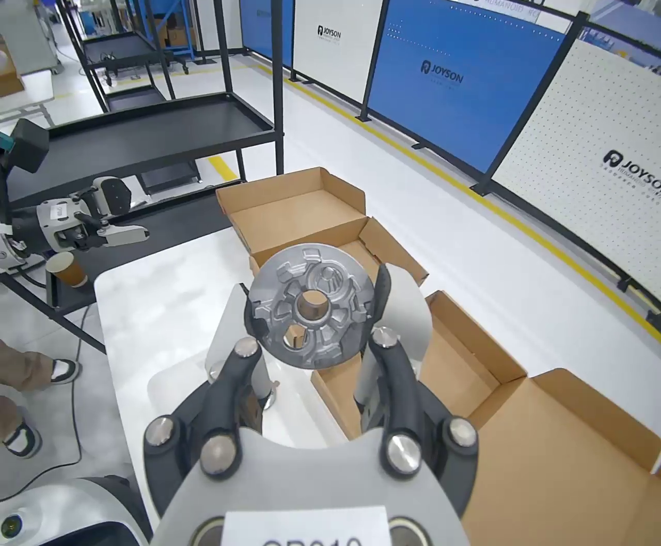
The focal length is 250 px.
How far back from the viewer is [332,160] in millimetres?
2028

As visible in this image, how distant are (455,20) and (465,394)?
2365 mm

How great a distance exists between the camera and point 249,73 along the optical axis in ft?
9.930

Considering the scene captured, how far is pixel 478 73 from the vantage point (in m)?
1.643

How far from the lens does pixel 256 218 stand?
2.185 feet

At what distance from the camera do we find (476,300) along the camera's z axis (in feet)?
4.160

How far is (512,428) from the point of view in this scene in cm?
35.3

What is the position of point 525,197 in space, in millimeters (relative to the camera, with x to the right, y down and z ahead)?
(1492, -510, 1733)

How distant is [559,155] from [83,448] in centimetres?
280.5

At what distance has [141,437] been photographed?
356mm

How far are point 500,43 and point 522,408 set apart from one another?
7.117 ft

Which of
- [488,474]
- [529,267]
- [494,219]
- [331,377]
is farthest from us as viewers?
[494,219]

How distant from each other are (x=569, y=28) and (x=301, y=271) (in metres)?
2.222

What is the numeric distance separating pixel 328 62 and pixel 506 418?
10.729 feet

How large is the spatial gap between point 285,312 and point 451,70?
95.96 inches

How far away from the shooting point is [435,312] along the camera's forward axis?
0.537 meters

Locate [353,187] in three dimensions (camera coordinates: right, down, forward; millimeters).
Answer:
(87, -210, 661)

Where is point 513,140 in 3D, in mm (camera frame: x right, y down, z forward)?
(1349, -886, 1649)

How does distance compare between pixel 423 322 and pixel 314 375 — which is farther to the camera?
pixel 314 375

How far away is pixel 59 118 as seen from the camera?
2050 mm

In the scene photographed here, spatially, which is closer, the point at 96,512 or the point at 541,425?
the point at 541,425

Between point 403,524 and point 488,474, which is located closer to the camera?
point 403,524

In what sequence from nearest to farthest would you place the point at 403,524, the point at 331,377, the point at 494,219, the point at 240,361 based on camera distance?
1. the point at 403,524
2. the point at 240,361
3. the point at 331,377
4. the point at 494,219
